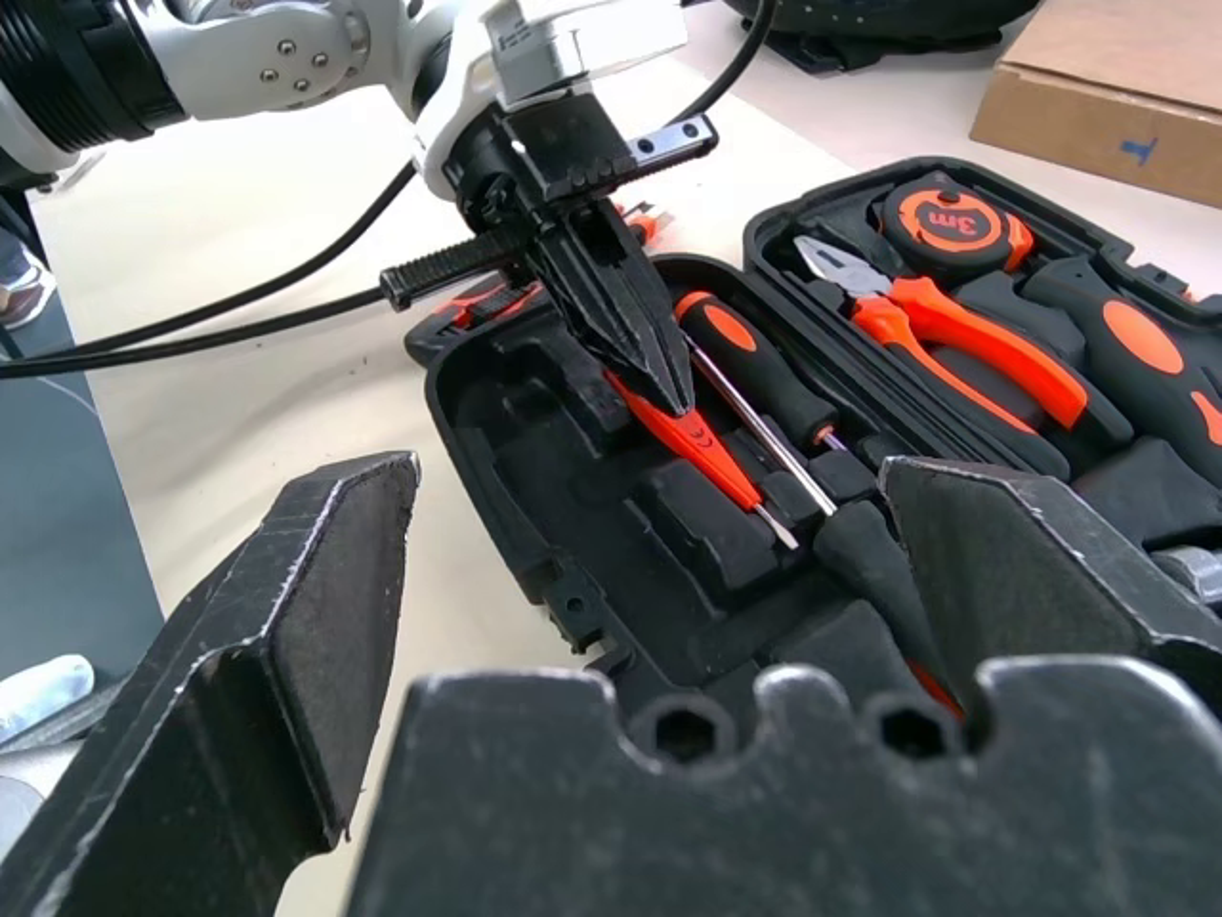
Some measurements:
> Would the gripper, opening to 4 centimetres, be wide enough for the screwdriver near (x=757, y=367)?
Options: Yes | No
Yes
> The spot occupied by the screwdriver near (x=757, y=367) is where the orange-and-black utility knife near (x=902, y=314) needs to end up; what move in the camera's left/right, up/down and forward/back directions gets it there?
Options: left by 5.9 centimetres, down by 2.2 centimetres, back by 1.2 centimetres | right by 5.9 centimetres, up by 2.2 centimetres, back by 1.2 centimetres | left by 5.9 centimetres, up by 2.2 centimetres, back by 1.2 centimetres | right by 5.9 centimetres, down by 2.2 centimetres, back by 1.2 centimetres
left by 5.9 centimetres, down by 2.2 centimetres, back by 1.2 centimetres
